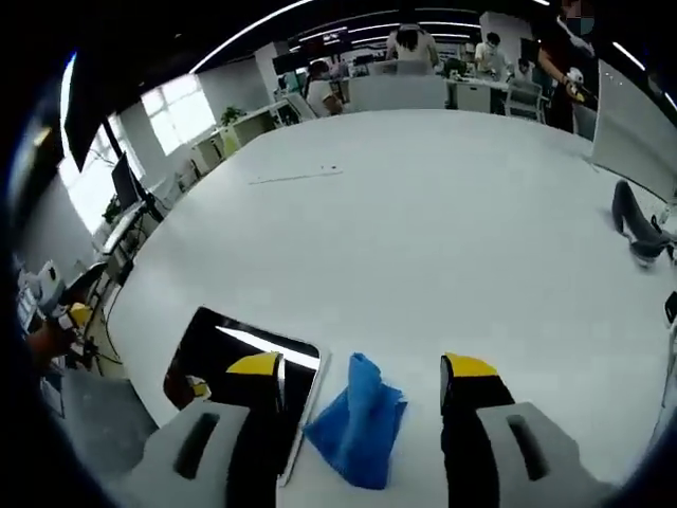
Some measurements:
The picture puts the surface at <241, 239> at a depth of 38.3 centimeters.
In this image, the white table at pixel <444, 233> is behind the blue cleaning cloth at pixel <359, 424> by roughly 15.1 centimeters.
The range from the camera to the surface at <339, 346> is 21.5 centimeters.
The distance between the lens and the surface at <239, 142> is 309.8 centimeters.
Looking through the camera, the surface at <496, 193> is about 32.4 centimeters away.
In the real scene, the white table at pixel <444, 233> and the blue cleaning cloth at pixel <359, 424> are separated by 25.4 centimeters, point to point.
